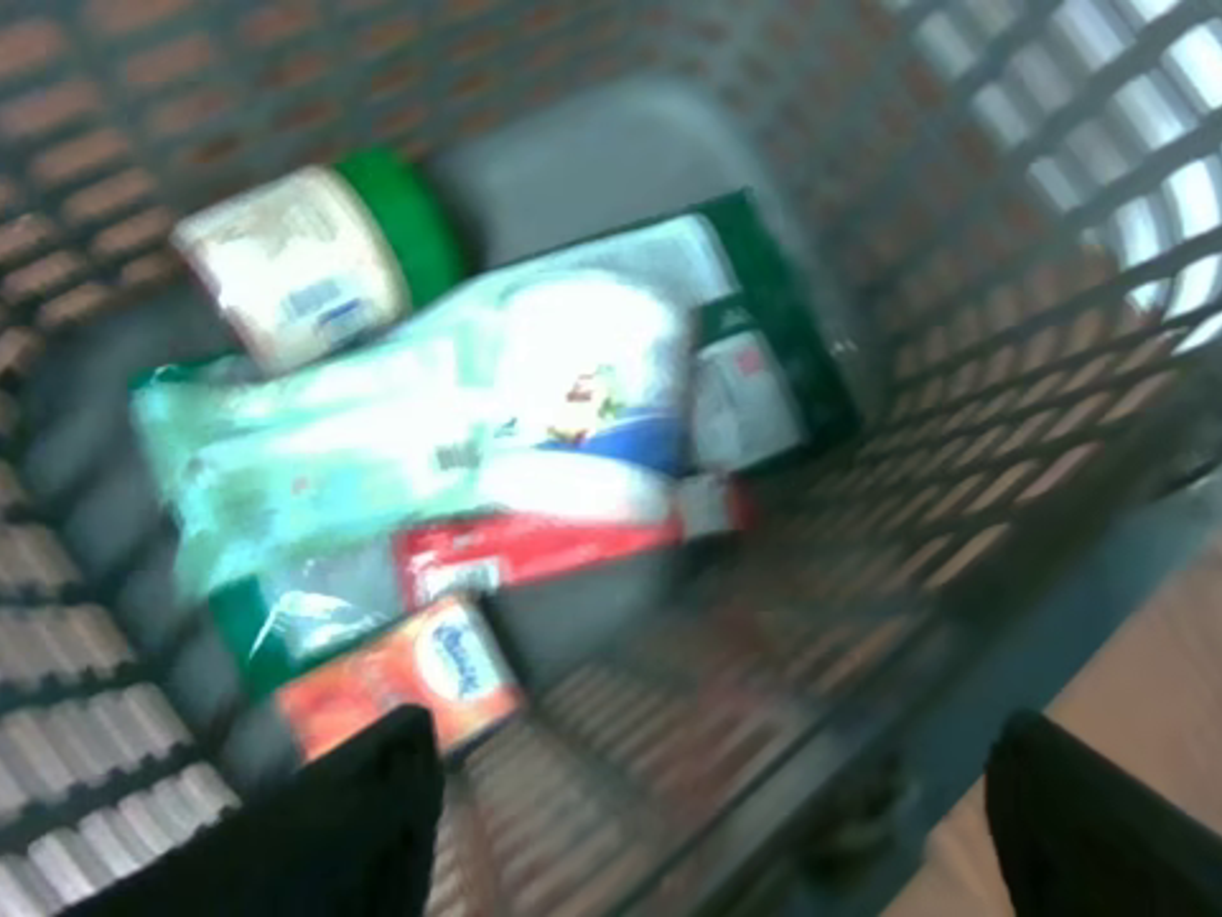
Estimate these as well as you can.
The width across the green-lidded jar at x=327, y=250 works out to 64 millimeters.
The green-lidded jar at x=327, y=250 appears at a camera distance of 307 millimeters.
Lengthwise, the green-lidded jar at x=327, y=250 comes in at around 90 millimeters.
